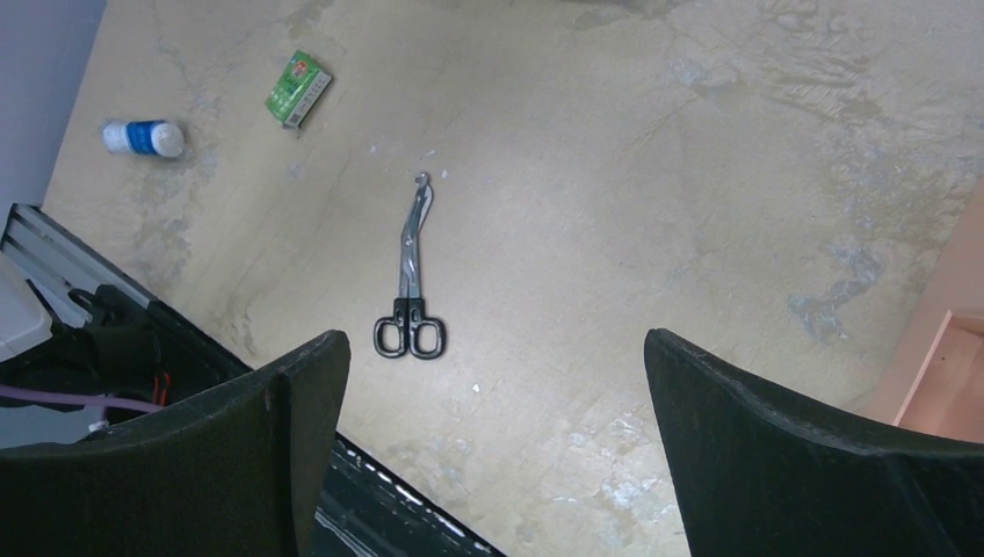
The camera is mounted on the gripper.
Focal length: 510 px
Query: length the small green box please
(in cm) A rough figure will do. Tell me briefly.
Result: About 6 cm.
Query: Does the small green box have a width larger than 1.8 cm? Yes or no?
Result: Yes
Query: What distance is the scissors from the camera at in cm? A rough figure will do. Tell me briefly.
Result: I'd say 40 cm.
